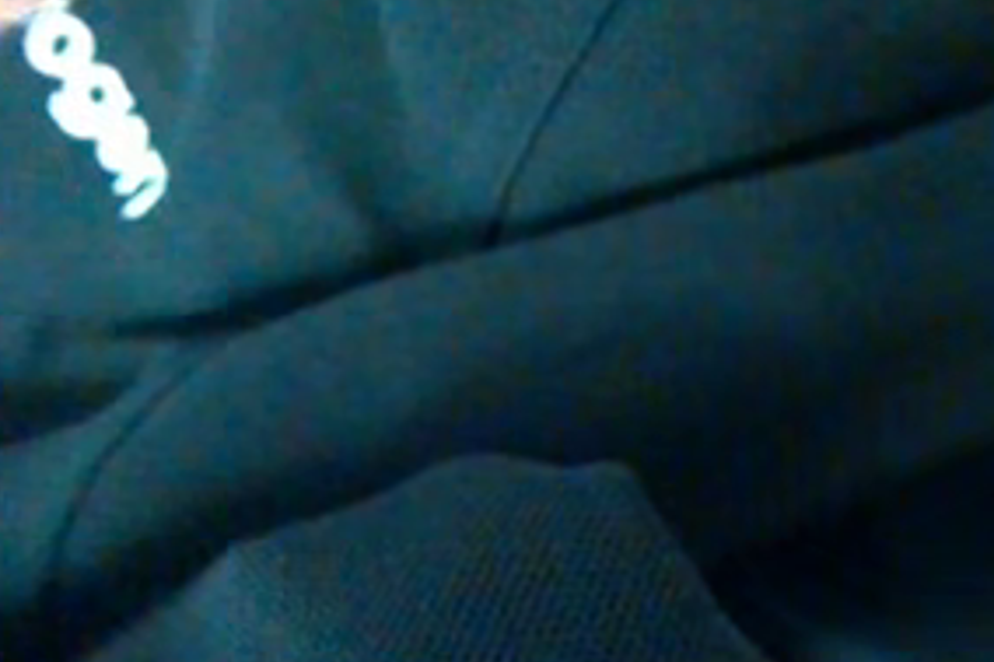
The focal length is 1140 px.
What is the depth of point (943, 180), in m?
0.154
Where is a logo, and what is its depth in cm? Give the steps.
Position in the image: (96, 110)
Edges: (33, 16), (157, 203)
Apparent size = √((157 - 33)² + (203 - 16)²) = 224 px
Actual size ≈ 3.7 cm
Distance = focal length · actual size / apparent size = 1140 · 3.7 / 224 = 18.8 cm
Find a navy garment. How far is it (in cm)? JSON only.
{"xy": [789, 380], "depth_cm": 15.9}
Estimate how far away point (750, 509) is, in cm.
16.1
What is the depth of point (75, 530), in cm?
18.3
